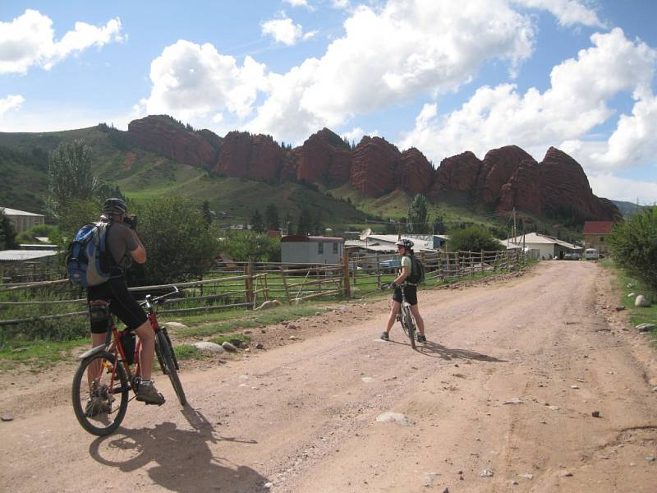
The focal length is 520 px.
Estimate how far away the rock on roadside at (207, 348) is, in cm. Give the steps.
Endpoints: (194, 343), (224, 350)
True span ≈ 41.5 cm
Span in pixels = sqrt((224 - 194)^2 + (350 - 343)^2) = 31 px
Depth = focal length * true span / span in pixels = 520 * 41.5 / 31 = 696.1 cm
